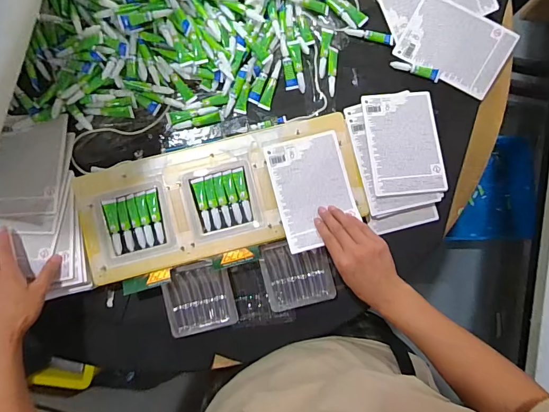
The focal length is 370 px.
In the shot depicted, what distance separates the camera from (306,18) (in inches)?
24.36

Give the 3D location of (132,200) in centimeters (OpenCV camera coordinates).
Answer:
(-21.6, -0.8, 56.3)

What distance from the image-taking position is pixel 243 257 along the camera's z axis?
55.7 cm

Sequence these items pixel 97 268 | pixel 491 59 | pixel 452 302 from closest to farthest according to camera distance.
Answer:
pixel 97 268 < pixel 491 59 < pixel 452 302

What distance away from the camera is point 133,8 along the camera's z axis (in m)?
0.58

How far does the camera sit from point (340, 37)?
2.041 ft

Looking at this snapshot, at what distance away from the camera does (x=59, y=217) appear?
55.8cm

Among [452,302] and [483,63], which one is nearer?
[483,63]

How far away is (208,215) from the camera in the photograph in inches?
22.19

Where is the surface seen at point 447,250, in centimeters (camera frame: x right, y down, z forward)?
(64.1, 16.7, 138.0)

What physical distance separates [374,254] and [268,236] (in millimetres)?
158

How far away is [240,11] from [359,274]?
45.0 centimetres

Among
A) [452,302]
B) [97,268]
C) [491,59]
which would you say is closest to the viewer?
[97,268]

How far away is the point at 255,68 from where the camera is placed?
60.5 cm

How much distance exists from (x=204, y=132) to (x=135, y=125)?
113mm

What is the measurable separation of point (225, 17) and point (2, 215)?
1.487ft

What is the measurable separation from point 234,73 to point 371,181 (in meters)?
0.28

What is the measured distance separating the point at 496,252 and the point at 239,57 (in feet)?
3.79

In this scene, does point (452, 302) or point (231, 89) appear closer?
point (231, 89)

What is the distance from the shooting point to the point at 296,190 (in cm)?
56.4

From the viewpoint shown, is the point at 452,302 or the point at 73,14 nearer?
the point at 73,14

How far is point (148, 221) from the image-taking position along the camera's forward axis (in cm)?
56.0

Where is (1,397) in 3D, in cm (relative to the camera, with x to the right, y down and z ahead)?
(-29.7, 20.9, 40.5)
